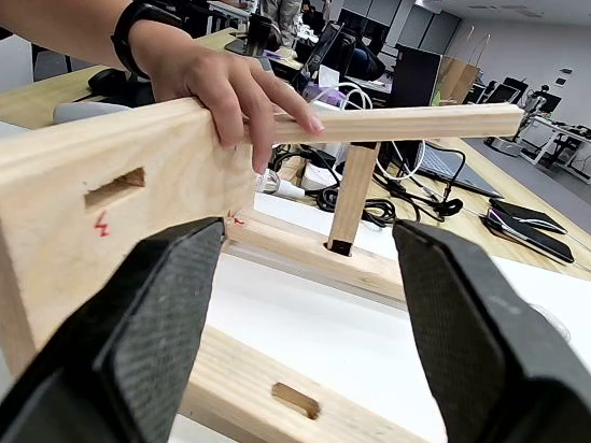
Operator: Estimate the camera's range to pixel 400,247. Measure in centimeters. A rough figure will do.
Robot: 9 cm.
Operator: In this picture, how far from the camera is pixel 255,230? Measure in centimeters. A rough figure will do.
Robot: 31 cm.
Operator: Let me check the distance from pixel 255,230 to pixel 400,247. Measure in centimeters. A rough figure will do.
Robot: 23 cm.
Operator: How far back from the lens is pixel 585,242? Measure in centimeters. A rough figure will do.
Robot: 72 cm.
Operator: From this vantage point, how far off is pixel 256,93? Measure in centimeters. A rough figure will do.
Robot: 24 cm.
Operator: Depth estimate for pixel 2,20, please. Measure in centimeters. A rough figure will do.
Robot: 30 cm.
Operator: Say whether pixel 522,244 sits closer to the lens than pixel 182,258 does.
Robot: No.
